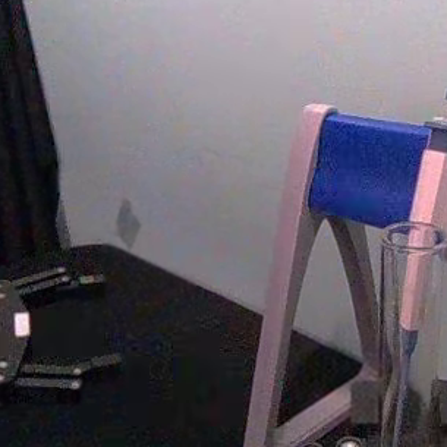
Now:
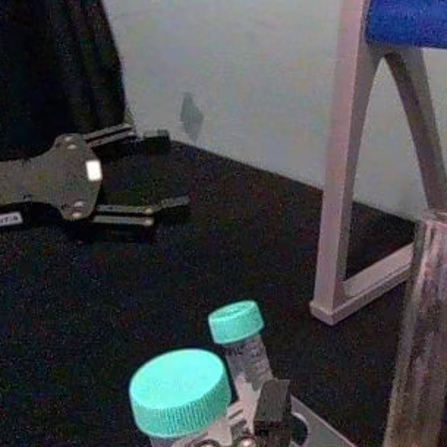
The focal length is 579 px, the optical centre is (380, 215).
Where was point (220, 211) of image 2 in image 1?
[151, 334]
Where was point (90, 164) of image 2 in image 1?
[18, 317]
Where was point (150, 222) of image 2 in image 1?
[77, 384]
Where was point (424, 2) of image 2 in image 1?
[365, 182]
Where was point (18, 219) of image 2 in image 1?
out of view
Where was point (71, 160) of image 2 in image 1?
out of view
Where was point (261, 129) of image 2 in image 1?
[200, 246]
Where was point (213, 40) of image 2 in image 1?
[157, 155]
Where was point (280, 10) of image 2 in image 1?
[227, 139]
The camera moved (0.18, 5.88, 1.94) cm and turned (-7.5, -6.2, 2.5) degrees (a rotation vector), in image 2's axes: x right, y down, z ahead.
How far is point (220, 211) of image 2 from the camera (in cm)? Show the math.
In image 1: (151, 334)
Lens distortion: small
Without the rotation = (151, 334) rotated by (7.5, 6.2, -2.5) degrees = (228, 262)
Disparity in y = 262 - 211 = 51 px
Pixels from centre = 262 - 215 = 47 px
Depth = (focal length * move down - pixels from centre * move ahead) / disparity = (579 * 5.88 - 47 * 1.94) / 51 = (3404.52 - 91.18) / 51 = 3313.34 / 51 = 65.0 cm
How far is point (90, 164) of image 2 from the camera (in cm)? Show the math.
In image 1: (18, 317)
Lens distortion: small
Without the rotation = (18, 317) rotated by (7.5, 6.2, -2.5) degrees = (107, 250)
Disparity in y = 250 - 164 = 86 px
Pixels from centre = 250 - 215 = 35 px
Depth = (focal length * move down - pixels from centre * move ahead) / disparity = (579 * 5.88 - 35 * 1.94) / 86 = (3404.52 - 67.9) / 86 = 3336.62 / 86 = 38.8 cm
